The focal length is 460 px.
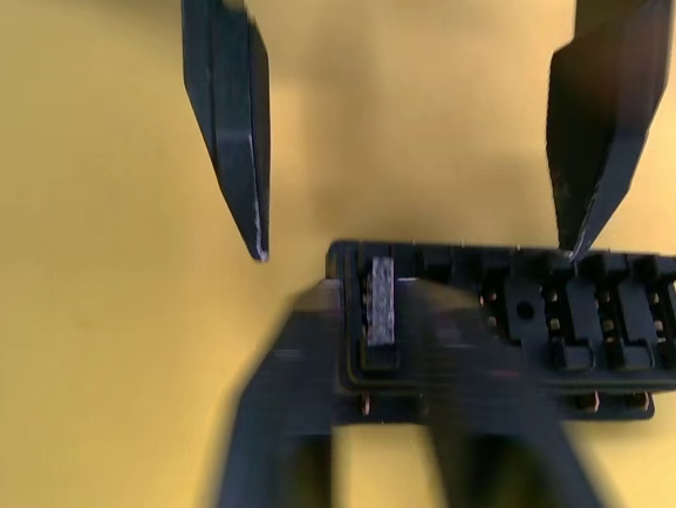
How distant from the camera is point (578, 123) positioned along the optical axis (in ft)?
0.370

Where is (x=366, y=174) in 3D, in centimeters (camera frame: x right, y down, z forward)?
(1.0, -2.8, 16.4)

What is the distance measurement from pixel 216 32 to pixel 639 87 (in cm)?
9.1

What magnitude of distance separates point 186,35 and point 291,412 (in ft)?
0.269

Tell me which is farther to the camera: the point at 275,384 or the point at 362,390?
the point at 362,390

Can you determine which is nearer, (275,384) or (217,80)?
(275,384)

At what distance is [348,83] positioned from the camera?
0.587 feet

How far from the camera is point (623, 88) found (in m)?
0.099

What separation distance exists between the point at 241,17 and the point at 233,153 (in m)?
0.030

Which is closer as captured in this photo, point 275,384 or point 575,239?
point 275,384

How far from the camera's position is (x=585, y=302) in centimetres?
12.2

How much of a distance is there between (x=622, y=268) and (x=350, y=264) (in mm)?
71

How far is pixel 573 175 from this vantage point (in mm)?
116

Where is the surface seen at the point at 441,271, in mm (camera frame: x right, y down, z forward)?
(27, 5, 123)

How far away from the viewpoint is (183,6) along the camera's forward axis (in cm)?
9.9

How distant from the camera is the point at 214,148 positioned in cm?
9.9

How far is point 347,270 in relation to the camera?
0.392ft

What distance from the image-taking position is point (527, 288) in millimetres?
123

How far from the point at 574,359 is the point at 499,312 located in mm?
21

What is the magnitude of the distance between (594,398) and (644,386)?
0.49 inches

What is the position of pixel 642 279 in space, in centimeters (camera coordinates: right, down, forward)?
(8.2, 0.7, 12.5)
